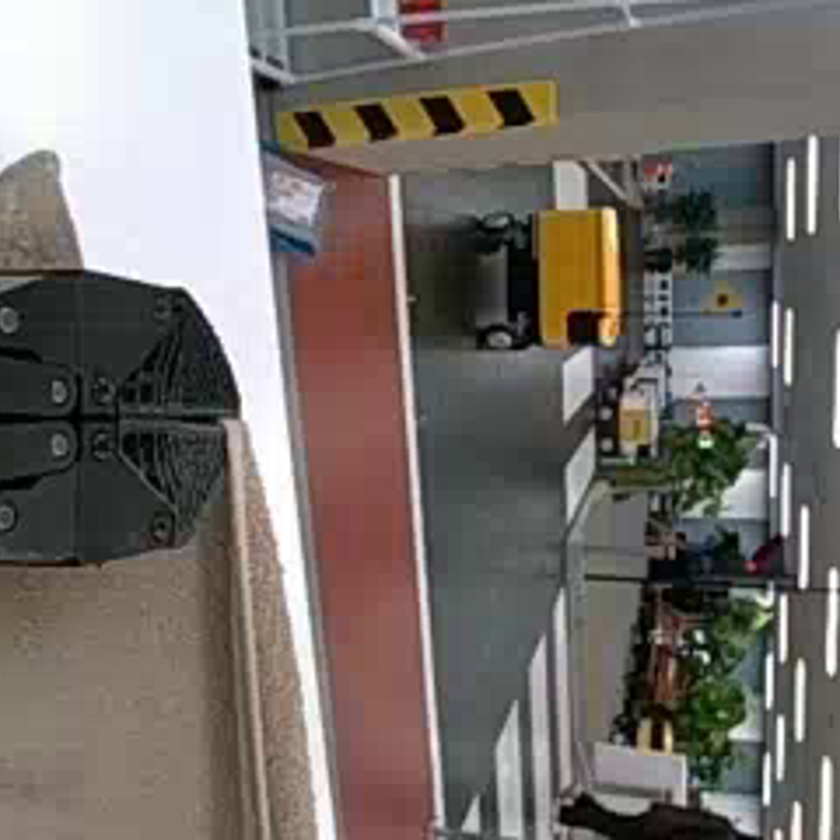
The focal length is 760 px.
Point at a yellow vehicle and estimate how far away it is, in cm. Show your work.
Location: (558, 309)
Endpoints: (549, 211), (549, 344)
Apparent size = 344 - 211 = 133 px
Physical size ~ 70.3 cm
Depth = focal length * physical size / apparent size = 760 * 70.3 / 133 = 401.7 cm
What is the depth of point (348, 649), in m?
2.603
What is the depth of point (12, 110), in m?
0.406
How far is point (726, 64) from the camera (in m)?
1.779
